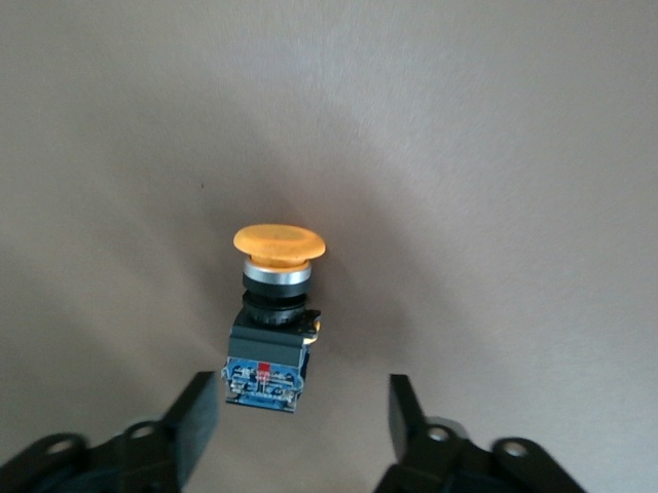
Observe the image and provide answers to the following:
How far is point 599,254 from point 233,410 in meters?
0.20

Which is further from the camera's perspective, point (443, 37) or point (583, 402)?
point (583, 402)

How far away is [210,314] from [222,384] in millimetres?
39

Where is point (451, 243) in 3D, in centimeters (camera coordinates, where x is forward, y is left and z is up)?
(18.6, -5.6, 0.2)

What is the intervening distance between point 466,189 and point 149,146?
0.15 meters

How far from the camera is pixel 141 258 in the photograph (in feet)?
0.64

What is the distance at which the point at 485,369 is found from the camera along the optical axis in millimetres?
199

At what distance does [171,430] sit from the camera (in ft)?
0.38

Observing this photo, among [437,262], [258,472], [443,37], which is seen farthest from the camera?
[258,472]

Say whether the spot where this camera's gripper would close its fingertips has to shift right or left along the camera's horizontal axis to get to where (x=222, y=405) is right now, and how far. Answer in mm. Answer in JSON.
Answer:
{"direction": "left", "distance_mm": 47}

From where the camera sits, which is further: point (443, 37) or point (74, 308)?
point (74, 308)

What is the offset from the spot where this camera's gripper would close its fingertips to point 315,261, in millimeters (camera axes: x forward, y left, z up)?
(28, -3, 53)

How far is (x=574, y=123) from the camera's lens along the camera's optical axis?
0.17 meters

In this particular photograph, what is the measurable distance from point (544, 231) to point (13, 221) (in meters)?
0.25

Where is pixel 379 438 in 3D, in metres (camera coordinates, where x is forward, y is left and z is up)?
(0.211, -0.026, -0.101)

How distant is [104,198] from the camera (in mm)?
188

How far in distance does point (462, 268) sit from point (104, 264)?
17.4 centimetres

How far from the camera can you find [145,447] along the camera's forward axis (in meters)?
0.11

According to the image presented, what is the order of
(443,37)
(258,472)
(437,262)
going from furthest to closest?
(258,472)
(437,262)
(443,37)

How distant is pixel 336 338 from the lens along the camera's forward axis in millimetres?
200

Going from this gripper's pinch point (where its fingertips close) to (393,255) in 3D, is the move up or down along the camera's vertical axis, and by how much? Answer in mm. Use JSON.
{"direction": "up", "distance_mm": 56}

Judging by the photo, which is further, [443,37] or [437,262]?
[437,262]

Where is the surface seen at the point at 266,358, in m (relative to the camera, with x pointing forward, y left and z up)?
(0.174, 0.028, -0.048)

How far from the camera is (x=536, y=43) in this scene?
165mm

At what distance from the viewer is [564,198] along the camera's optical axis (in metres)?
0.18

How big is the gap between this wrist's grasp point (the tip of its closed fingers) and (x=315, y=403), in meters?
0.05

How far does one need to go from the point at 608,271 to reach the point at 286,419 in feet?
0.58
